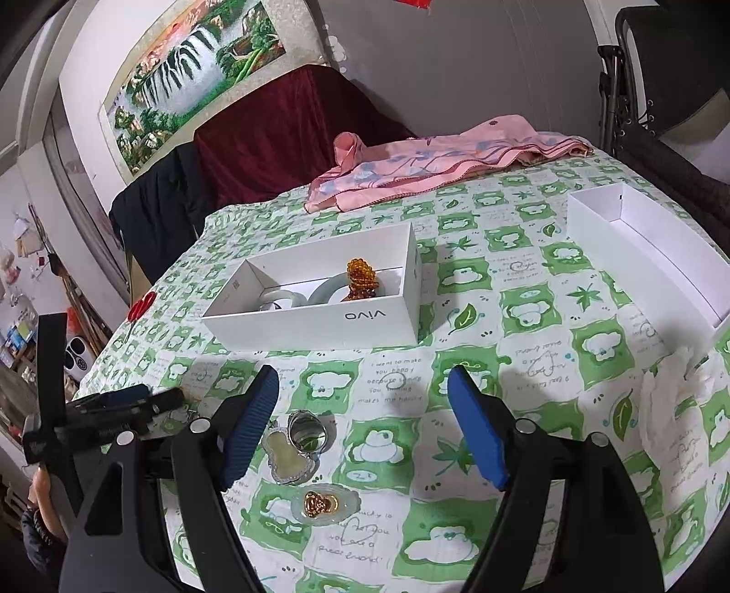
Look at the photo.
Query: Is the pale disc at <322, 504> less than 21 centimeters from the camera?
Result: yes
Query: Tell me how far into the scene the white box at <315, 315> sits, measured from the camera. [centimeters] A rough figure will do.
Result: 19 centimeters
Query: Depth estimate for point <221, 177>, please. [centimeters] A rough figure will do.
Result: 65 centimeters
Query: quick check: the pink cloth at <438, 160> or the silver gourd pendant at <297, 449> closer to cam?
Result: the silver gourd pendant
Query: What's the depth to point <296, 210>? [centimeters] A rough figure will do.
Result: 50 centimeters
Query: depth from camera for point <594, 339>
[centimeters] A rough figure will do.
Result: 13 centimeters
